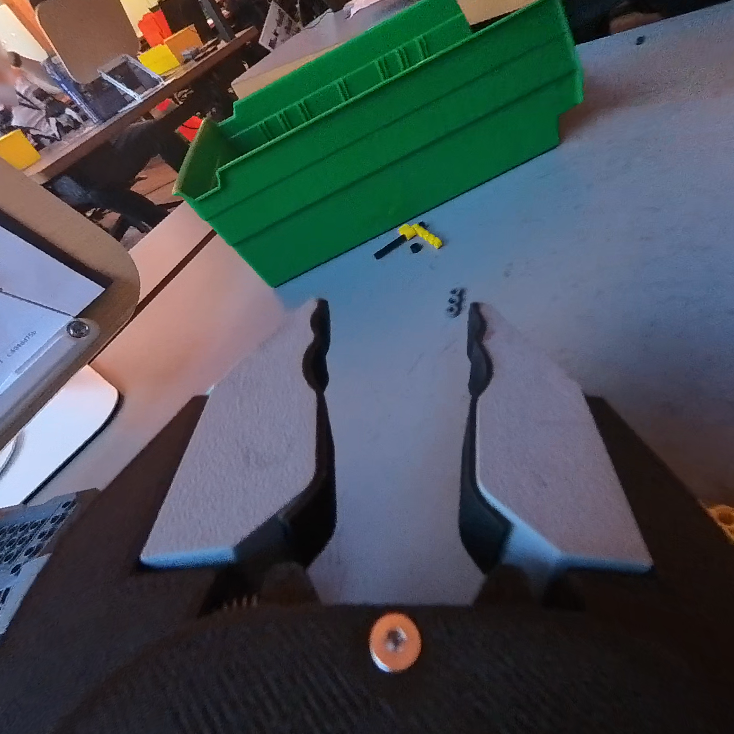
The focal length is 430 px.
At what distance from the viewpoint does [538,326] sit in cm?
22.0

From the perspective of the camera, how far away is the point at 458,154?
0.308 meters

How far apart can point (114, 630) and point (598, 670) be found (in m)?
0.059

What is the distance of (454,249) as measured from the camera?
0.294 meters

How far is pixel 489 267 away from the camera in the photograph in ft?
0.872

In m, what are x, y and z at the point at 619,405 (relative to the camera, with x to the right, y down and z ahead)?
(0.110, 0.016, 0.175)

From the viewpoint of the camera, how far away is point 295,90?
43.1cm

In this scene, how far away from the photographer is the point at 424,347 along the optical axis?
0.247 meters

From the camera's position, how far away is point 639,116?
29.7cm

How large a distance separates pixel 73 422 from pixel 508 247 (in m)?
0.352

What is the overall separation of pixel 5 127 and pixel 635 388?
8.102 feet

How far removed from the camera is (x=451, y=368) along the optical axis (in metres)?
0.229

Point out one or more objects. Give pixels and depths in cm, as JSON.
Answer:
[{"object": "copper-coloured screw", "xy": [394, 634], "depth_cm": 5.4}, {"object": "tabletop", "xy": [690, 276], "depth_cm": 19.7}, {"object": "bin", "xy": [387, 161], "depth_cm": 30.2}]

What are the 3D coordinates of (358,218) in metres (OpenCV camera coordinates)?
(-0.003, -0.120, 0.332)
